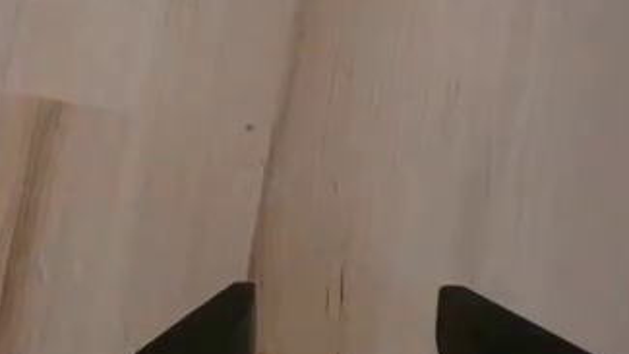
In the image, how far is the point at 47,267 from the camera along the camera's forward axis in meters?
0.201

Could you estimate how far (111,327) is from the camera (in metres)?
0.199

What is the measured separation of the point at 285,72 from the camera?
0.213 meters

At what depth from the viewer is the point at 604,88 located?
0.708 ft

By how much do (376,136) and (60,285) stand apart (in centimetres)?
11.5

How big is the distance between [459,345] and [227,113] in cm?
13.4

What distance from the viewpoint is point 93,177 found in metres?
0.206

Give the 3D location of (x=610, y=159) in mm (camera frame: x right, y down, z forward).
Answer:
(99, -6, 212)

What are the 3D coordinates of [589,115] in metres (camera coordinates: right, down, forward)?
(0.092, -0.021, 0.214)

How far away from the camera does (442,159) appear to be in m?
0.210

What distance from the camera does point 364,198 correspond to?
20.8 centimetres

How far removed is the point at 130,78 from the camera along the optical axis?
0.211 m

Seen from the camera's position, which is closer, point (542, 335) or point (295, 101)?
point (542, 335)

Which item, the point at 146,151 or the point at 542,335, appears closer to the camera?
the point at 542,335

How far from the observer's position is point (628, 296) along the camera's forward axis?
0.676 feet

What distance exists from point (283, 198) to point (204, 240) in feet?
0.097

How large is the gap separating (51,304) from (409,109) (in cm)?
13.4

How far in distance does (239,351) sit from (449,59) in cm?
15.4

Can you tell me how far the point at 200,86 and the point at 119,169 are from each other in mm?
39

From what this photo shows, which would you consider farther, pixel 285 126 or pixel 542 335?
pixel 285 126

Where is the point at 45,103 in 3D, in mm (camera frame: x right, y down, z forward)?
(-90, -25, 209)
